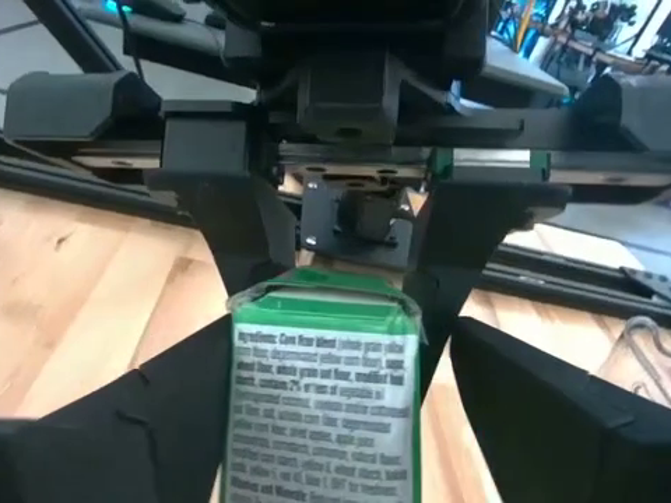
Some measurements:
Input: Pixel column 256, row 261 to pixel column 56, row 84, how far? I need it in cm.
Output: Approx. 6.7 cm.
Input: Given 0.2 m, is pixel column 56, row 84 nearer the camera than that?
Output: Yes.
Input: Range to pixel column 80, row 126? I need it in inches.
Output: Approx. 4.2 in.
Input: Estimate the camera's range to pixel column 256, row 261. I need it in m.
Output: Approx. 0.123 m.
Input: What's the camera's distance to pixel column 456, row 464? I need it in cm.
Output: Approx. 28.9 cm.
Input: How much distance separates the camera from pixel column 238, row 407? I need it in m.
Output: Approx. 0.090 m.
